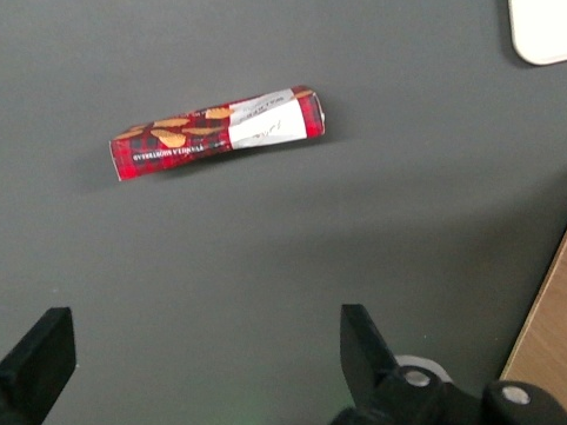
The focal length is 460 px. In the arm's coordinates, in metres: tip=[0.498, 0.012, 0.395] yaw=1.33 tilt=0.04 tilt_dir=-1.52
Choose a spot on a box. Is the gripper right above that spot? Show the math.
Box: at (217, 131)
Going straight down, the gripper lands at: (238, 149)
Gap right in the image ≈ -0.018 m
Gap up in the image ≈ 0.033 m
Image right, in the arm's axes = (cos(yaw), sin(yaw)) = (cos(1.33), sin(1.33)) = (0.238, 0.971)
Image up, in the arm's axes = (-sin(yaw), cos(yaw)) = (-0.971, 0.238)
Move = gap right · image right + gap up · image up = -0.018 · (0.238, 0.971) + 0.033 · (-0.971, 0.238) = (-0.036, -0.010) m
Target = tip + move = (0.498, 0.012) + (-0.036, -0.010) = (0.462, 0.002) m
Length of the move = √((-0.036)² + (-0.010)²) = 0.037 m
Lined up (within 0.02 m)? 0.037 ≥ 0.02, so no
